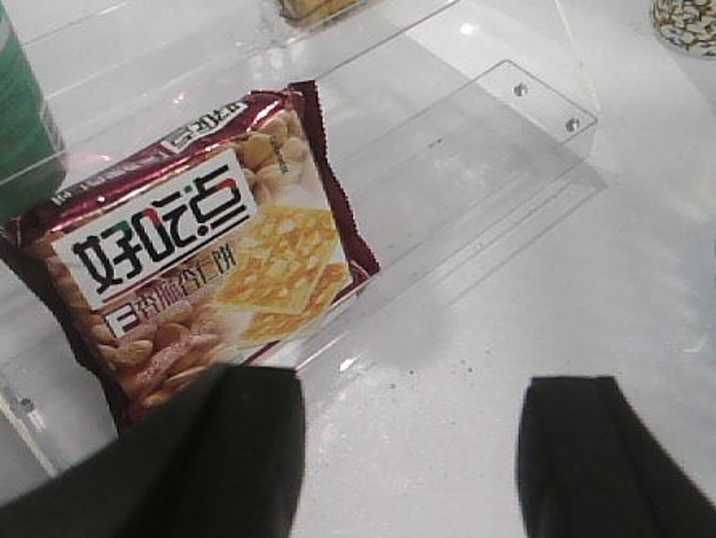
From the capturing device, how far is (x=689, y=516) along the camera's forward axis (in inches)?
3.23

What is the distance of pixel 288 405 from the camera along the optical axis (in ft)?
0.353

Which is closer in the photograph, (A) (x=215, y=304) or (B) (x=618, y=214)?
(A) (x=215, y=304)

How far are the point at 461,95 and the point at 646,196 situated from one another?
14.3 cm

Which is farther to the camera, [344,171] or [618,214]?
[344,171]

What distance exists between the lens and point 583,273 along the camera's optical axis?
0.436 meters

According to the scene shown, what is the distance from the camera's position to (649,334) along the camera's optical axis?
0.411 metres

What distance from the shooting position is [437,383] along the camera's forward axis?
40.1cm

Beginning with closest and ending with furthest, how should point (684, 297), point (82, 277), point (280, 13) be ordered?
point (82, 277) → point (280, 13) → point (684, 297)

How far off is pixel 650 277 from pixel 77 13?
1.474 feet

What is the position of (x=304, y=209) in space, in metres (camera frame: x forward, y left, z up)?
(0.369, 0.025, 0.028)

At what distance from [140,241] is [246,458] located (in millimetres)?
242

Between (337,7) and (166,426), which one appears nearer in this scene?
(166,426)

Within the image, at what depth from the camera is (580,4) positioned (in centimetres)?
58.5

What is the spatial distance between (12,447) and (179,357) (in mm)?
103

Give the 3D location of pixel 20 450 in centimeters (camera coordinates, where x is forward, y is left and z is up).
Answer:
(39.3, 15.9, -8.5)

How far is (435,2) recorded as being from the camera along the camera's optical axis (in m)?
0.426

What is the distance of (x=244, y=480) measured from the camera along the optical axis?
0.301ft

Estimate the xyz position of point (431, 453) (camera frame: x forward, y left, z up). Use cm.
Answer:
(37.9, -3.5, -8.8)

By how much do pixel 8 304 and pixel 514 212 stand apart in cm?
28.6

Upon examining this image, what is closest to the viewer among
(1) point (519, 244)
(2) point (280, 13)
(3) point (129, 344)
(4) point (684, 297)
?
(3) point (129, 344)

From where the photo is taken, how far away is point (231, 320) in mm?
368

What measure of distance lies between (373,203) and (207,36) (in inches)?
7.89
